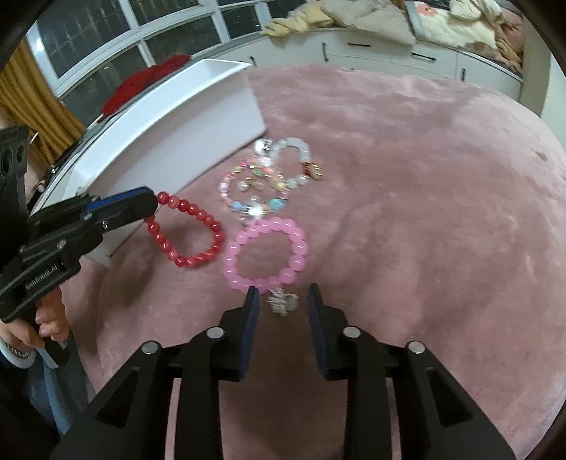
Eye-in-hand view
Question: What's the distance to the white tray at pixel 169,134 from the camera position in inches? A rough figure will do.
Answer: About 7 inches.

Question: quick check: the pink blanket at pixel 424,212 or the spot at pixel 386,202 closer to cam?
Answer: That's the pink blanket at pixel 424,212.

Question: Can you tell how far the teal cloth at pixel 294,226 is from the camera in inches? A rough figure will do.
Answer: I don't see the teal cloth anywhere in the frame.

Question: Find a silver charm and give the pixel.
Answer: 283,302

